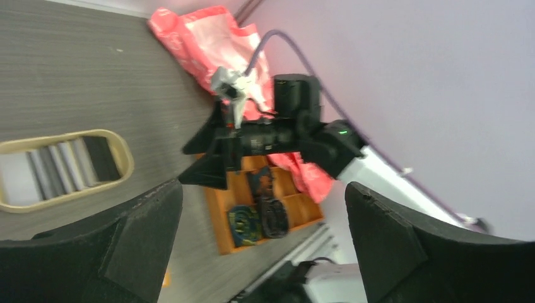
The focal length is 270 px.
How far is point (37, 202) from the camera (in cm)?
40.1
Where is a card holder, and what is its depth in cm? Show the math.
Pixel: (58, 168)
Edges: (60, 135), (68, 200)
Span in the image = √((68 - 60)² + (200 - 135)²) = 65 px
Real span ≈ 10.6 cm
Distance from the camera = focal length · real span / span in the image = 270 · 10.6 / 65 = 44.0 cm
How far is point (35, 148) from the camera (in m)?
0.423
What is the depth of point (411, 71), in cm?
62.0
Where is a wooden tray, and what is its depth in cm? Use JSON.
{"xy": [305, 214], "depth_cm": 75.8}
